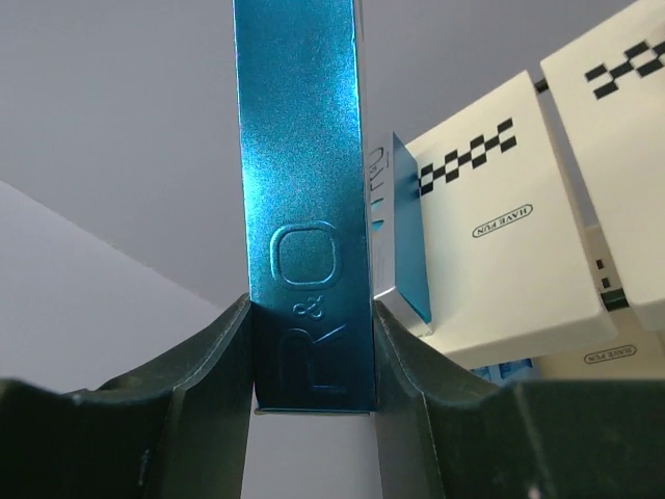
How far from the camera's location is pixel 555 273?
21.2cm

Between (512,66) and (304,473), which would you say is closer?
(512,66)

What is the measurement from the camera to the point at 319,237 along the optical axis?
128mm

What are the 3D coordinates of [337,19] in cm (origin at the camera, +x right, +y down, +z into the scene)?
(0.1, -7.2, 12.4)

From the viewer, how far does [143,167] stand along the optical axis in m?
0.51

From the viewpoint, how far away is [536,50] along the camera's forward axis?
433 millimetres

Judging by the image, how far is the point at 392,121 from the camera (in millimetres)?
481

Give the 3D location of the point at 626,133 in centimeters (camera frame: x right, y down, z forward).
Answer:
(16.9, -7.0, 23.4)

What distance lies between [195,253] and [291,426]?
0.32 meters

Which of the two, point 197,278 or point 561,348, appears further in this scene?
point 197,278

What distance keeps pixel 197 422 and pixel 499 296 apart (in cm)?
19.0

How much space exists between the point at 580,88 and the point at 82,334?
0.57 metres

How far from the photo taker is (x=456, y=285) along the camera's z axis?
0.26 m

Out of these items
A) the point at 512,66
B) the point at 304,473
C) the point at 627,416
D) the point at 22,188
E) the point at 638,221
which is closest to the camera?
the point at 627,416

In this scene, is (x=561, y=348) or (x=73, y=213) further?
(x=73, y=213)

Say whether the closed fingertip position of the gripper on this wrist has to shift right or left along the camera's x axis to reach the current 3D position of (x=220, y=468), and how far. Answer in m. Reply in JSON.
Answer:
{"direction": "left", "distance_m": 0.021}

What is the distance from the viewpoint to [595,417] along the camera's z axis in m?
0.03

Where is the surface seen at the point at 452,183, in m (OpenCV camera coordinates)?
(0.094, -0.057, 0.325)

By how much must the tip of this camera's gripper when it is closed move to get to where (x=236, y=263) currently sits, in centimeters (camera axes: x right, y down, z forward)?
(-14.5, -0.5, 47.6)

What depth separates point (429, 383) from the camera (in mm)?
74

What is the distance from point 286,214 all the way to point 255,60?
49 millimetres

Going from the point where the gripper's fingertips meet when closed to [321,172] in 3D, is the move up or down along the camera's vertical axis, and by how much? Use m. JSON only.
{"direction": "up", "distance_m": 0.044}

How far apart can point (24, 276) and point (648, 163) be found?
61.2 cm

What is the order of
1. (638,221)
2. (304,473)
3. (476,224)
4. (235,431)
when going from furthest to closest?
(304,473) → (476,224) → (638,221) → (235,431)

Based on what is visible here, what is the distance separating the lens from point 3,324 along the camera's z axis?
1.459 feet

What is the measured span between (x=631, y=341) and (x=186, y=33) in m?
0.52

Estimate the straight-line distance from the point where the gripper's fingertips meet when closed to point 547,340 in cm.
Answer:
12.8
